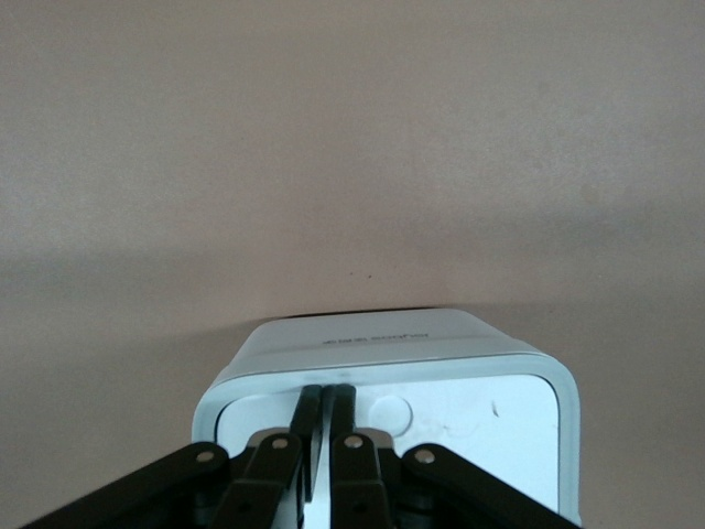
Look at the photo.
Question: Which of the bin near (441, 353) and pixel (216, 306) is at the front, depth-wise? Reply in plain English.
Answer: In this photo, of the bin near (441, 353) and pixel (216, 306), the one closer to the camera is the bin near (441, 353).

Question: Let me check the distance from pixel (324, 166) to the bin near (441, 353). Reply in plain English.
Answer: The distance of pixel (324, 166) from the bin near (441, 353) is about 13.9 cm.

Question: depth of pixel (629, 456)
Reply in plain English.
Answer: The distance between the lens and pixel (629, 456) is 29.5 cm.

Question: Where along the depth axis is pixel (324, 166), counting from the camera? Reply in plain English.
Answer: Along the camera's viewing axis, pixel (324, 166) is 25.6 cm out.

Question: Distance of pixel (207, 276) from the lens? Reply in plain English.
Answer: The camera is separated from pixel (207, 276) by 25.9 cm.

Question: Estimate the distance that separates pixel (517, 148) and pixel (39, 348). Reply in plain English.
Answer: The straight-line distance between pixel (517, 148) and pixel (39, 348) is 31.8 cm.

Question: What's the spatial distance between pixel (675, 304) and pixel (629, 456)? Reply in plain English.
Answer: The distance from pixel (675, 304) to pixel (629, 456) is 11.0 cm.

